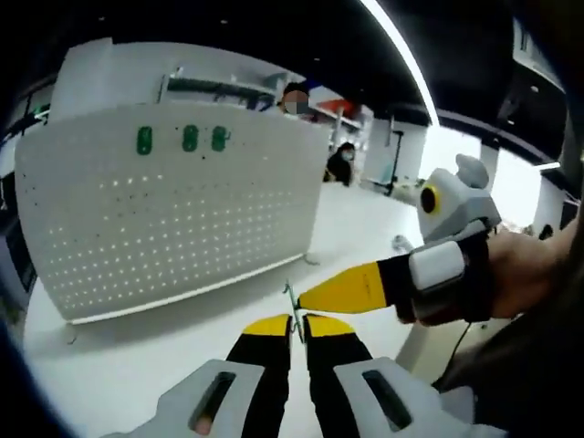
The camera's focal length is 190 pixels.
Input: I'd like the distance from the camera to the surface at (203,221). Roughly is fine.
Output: 33 cm.
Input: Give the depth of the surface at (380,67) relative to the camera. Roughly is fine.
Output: 246 cm.
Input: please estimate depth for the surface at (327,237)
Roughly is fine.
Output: 74 cm.
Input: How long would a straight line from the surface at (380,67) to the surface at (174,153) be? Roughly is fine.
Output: 394 cm.
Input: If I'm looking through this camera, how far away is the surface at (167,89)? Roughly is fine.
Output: 156 cm.
